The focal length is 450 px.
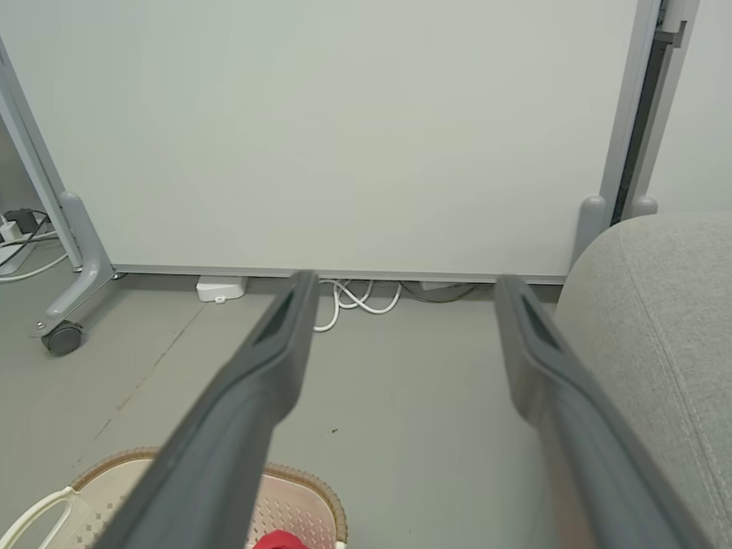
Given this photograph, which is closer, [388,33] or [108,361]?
[388,33]

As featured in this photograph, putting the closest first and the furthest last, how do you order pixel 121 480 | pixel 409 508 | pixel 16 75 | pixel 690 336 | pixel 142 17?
pixel 690 336, pixel 121 480, pixel 409 508, pixel 142 17, pixel 16 75

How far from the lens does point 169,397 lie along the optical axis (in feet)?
2.513

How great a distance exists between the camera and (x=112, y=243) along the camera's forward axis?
94.6 centimetres

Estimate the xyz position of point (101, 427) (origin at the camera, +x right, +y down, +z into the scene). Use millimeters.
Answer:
(-406, 235, 727)

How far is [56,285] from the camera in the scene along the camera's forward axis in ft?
3.552

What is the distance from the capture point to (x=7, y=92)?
30.74 inches

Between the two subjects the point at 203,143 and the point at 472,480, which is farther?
the point at 203,143

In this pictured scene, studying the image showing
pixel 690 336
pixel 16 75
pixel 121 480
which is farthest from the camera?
pixel 16 75

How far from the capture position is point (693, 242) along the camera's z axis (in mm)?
371

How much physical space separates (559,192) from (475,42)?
0.888 ft

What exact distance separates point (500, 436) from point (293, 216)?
508 mm

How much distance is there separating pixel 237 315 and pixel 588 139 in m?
0.714

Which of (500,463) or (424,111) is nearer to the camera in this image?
(500,463)

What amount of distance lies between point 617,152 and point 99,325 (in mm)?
1004

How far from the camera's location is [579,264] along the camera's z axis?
0.485 meters

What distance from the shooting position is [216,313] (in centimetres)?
93.4

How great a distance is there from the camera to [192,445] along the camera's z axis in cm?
6.7

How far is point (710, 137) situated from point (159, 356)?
3.226 feet

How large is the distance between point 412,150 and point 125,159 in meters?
0.511

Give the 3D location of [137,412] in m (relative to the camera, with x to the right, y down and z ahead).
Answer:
(-0.359, 0.219, 0.745)

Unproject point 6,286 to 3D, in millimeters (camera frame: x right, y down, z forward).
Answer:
(-833, 27, 1098)

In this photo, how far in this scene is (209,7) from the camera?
64.4cm
